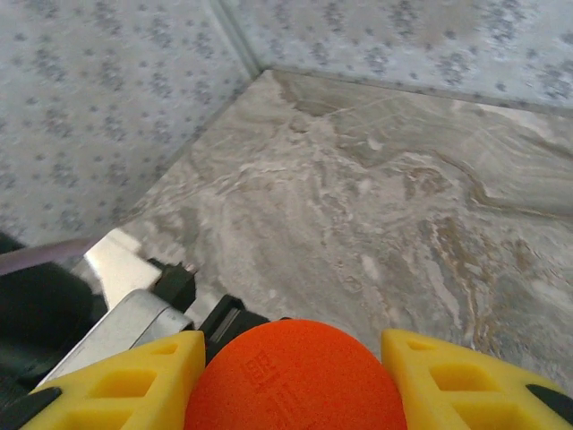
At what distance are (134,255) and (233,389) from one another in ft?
0.252

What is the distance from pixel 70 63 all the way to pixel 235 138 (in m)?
0.280

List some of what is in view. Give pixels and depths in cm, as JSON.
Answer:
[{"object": "table", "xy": [269, 75], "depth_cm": 69.1}]

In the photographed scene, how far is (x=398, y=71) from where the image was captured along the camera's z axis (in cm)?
50.2

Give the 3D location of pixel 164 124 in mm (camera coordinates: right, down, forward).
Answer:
(-240, -178, 678)

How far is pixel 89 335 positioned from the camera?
10.5cm

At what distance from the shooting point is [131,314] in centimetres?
10.9

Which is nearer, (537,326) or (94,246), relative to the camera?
(94,246)

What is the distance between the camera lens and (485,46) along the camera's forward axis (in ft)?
1.272

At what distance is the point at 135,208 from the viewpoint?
0.619 meters

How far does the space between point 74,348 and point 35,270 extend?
0.080m

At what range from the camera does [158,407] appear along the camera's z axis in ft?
0.199

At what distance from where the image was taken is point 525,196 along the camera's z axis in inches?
13.44

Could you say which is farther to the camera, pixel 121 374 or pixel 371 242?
pixel 371 242

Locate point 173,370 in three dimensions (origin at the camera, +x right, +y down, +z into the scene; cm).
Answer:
(-2.3, 3.1, 7.0)

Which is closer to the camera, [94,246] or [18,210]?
[94,246]

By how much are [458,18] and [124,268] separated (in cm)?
42.9

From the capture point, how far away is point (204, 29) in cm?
66.1
